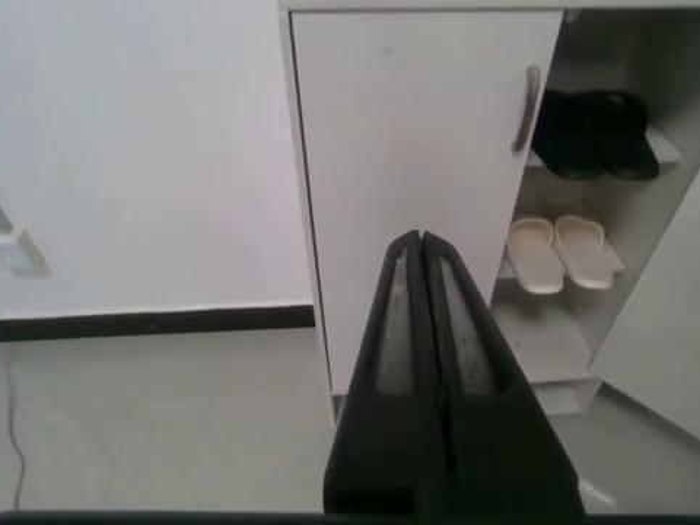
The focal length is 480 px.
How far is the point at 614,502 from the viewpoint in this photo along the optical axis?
876 mm

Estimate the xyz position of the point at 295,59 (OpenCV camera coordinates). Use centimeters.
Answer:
(-5.0, -19.0, 45.4)

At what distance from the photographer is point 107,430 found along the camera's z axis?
1.021m

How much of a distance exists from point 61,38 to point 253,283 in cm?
55.7

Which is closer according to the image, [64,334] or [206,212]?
[206,212]

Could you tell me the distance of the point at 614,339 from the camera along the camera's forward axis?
81.2 cm

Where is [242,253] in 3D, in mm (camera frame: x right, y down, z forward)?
(-223, -20, 1026)

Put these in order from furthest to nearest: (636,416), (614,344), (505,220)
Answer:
1. (636,416)
2. (614,344)
3. (505,220)

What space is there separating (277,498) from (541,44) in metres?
0.863

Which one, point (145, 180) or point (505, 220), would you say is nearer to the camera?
point (505, 220)

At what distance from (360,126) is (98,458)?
0.880m

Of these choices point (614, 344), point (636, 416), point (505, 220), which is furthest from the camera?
point (636, 416)

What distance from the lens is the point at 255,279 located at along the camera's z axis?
107.8 cm

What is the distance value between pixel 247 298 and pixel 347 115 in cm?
70.0

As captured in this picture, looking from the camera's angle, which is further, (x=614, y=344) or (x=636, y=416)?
(x=636, y=416)

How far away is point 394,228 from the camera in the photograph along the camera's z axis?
1.987 ft

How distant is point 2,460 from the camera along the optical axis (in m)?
0.991

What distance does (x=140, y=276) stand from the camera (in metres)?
1.060

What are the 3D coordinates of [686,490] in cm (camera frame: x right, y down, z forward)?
(66.7, 45.4, 89.5)

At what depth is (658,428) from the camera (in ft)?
3.216

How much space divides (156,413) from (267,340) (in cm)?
27.9

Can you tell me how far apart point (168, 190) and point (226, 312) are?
0.338 m

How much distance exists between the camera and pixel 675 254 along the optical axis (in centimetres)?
66.3
